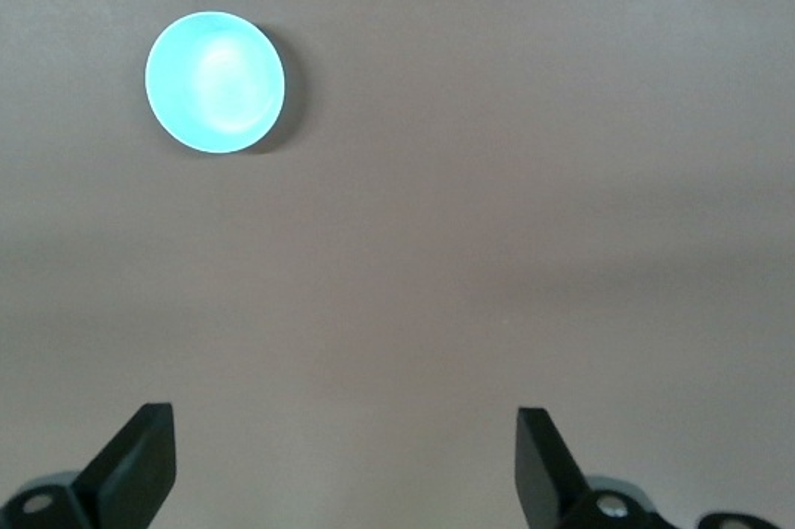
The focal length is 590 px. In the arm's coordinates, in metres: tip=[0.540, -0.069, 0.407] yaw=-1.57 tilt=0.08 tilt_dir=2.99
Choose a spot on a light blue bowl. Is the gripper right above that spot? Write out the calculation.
Light blue bowl: at (215, 76)
Where the gripper would land: (378, 187)
Offset right in the picture ≈ -0.150 m
Offset up in the picture ≈ 0.106 m
Picture right, in the arm's axes = (cos(yaw), sin(yaw)) = (cos(-1.57), sin(-1.57)) = (0.001, -1.000)
Picture up, in the arm's axes = (-sin(yaw), cos(yaw)) = (1.000, 0.001)
Move = offset right × picture right + offset up × picture up = -0.150 × (0.001, -1.000) + 0.106 × (1.000, 0.001) = (0.106, 0.150) m
New position = tip + move = (0.540, -0.069) + (0.106, 0.150) = (0.646, 0.081) m
Length of the move = √(0.106² + 0.150²) = 0.184 m
Lined up (within 0.02 m)? 0.184 ≥ 0.02, so no
